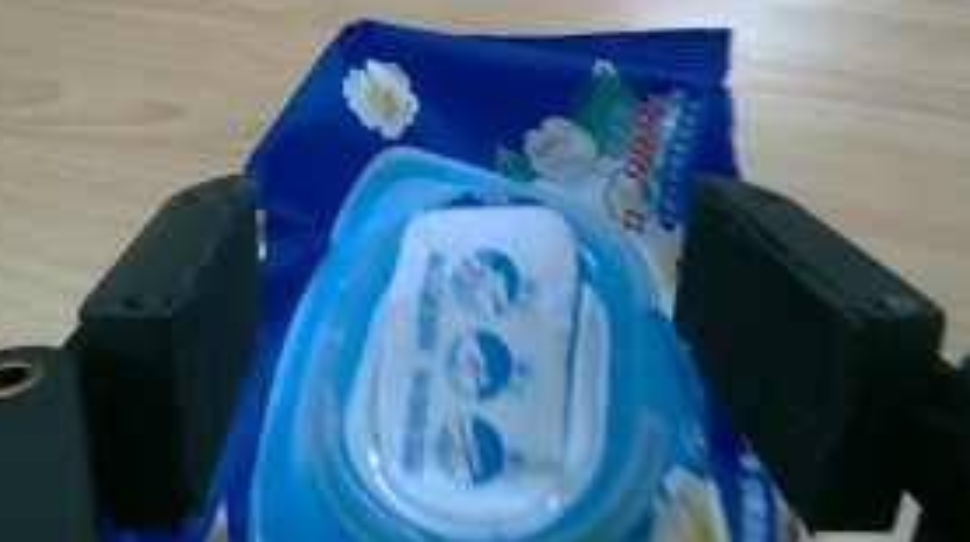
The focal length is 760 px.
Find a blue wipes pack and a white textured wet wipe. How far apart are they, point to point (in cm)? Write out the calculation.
Blue wipes pack: at (485, 449), depth ≈ 15.8 cm
White textured wet wipe: at (474, 316), depth ≈ 17.5 cm
Gap in the image plane ≈ 2.5 cm
Depth gap = 17.5 - 15.8 = 1.7 cm
Straight-line distance = √(gap in the image plane² + depth gap²) = √(2.5² + 1.7²) = 3.0 cm
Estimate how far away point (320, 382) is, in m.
0.173
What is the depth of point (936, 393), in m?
0.067
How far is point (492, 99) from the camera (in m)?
0.208
